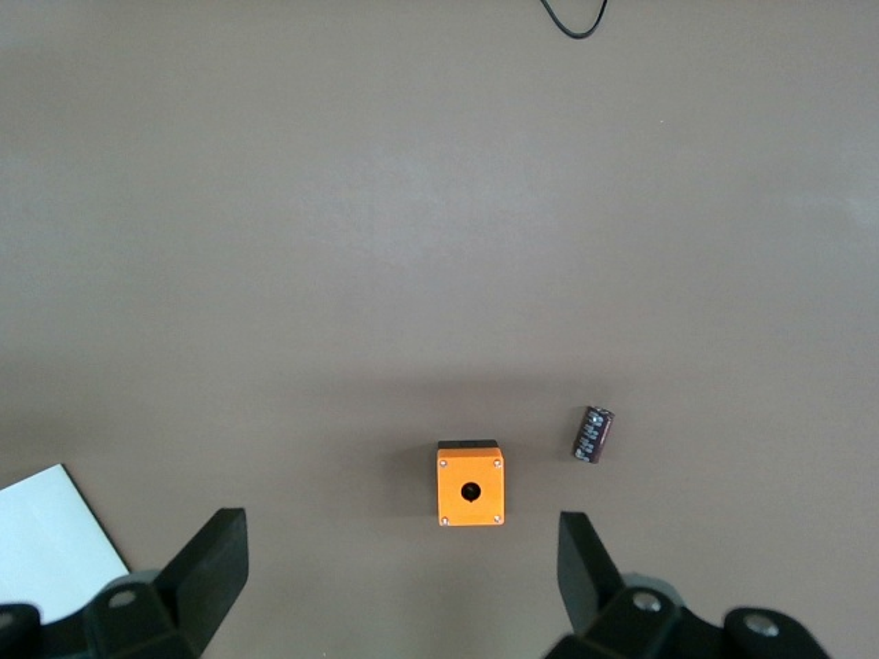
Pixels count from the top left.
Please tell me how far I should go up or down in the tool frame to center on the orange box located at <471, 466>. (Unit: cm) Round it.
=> 14 down
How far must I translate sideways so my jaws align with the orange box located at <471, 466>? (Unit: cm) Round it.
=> 5 to the right
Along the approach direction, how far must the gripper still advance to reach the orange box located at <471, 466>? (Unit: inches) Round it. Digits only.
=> 16
